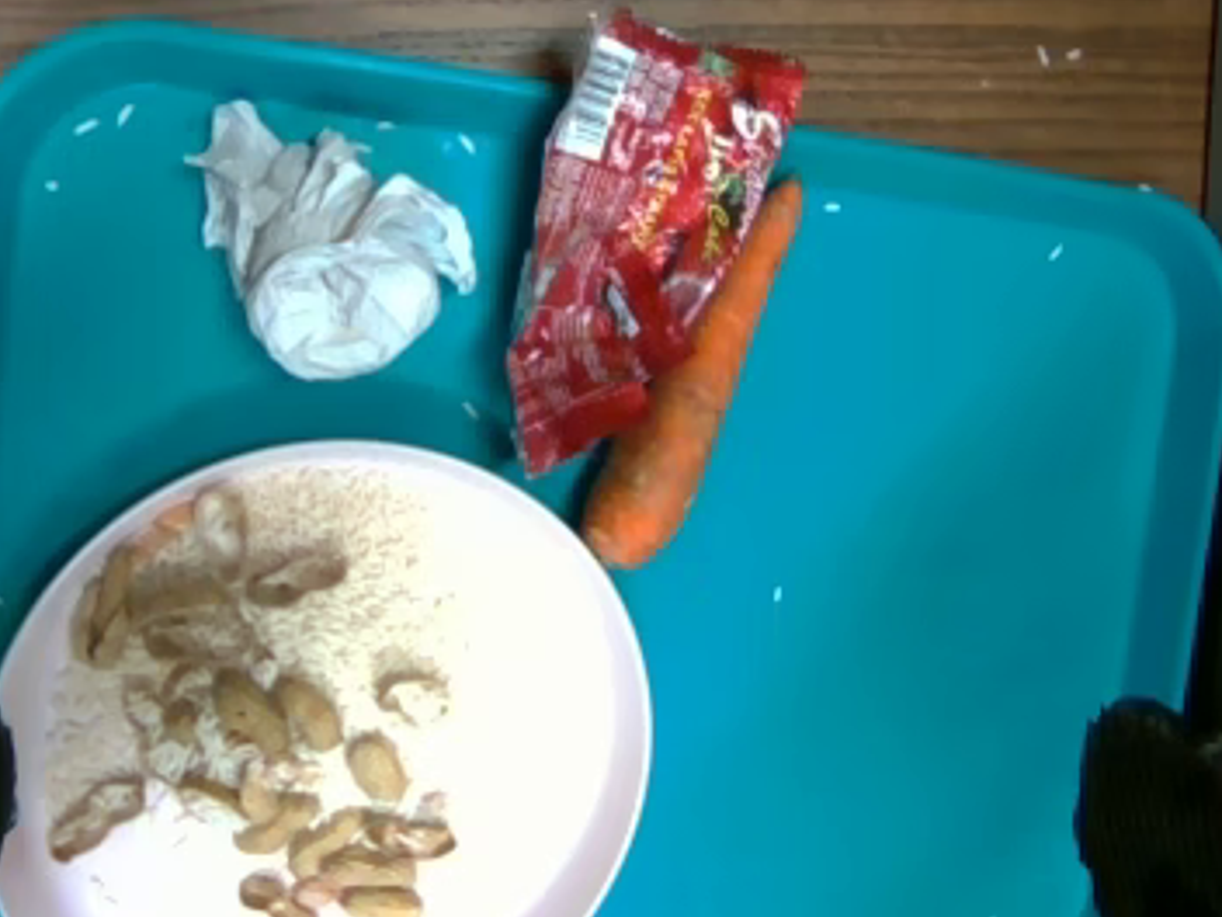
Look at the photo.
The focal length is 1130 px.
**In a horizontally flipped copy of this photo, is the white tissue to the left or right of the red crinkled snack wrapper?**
right

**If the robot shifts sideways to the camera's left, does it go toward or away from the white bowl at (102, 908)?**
toward

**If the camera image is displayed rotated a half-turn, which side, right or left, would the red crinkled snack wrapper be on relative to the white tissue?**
left

